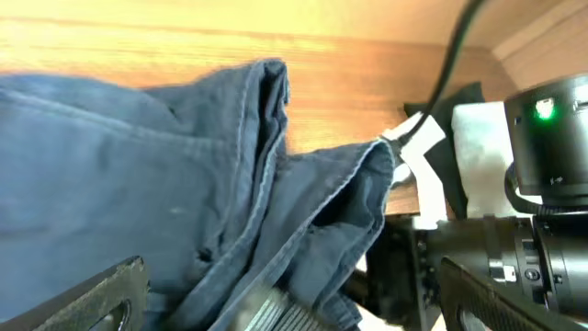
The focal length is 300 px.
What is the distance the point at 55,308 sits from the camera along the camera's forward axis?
0.06 m

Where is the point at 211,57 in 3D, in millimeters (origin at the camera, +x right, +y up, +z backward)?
(-91, 119, -326)

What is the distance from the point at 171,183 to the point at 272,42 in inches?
8.73

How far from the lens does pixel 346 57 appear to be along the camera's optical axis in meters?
0.42

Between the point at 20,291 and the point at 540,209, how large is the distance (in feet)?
1.05

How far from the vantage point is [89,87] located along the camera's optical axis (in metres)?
0.25

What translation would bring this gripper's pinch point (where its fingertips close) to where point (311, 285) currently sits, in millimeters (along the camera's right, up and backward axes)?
(12, -45, -102)

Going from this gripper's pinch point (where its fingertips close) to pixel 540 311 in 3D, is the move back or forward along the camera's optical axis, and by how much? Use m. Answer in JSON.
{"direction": "back", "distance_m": 0.034}

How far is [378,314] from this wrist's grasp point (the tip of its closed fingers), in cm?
12.0

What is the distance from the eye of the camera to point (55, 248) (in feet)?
0.66

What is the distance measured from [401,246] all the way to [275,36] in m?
0.31

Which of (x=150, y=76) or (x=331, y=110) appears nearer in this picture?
(x=150, y=76)

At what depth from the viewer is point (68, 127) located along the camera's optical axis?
232 millimetres

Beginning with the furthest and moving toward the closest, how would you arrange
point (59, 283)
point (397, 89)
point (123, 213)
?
point (397, 89) → point (123, 213) → point (59, 283)

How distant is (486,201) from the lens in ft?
1.06

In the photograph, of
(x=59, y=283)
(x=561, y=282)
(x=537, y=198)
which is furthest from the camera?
(x=59, y=283)

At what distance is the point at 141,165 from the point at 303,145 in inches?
6.19

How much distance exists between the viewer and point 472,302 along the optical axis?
78 mm

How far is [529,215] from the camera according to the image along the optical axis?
0.19 m

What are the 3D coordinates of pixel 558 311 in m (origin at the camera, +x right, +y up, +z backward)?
(0.135, -0.074, -0.151)

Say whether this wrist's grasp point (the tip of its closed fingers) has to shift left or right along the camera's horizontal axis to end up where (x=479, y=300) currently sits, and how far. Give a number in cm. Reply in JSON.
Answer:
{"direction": "right", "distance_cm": 4.8}

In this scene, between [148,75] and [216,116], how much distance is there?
0.267 ft

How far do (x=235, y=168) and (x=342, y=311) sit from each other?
0.14 metres

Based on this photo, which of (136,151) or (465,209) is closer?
(136,151)

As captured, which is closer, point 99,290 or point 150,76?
point 99,290

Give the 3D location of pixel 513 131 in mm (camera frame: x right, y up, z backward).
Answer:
(128, 20, -173)

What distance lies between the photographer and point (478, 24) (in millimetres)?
516
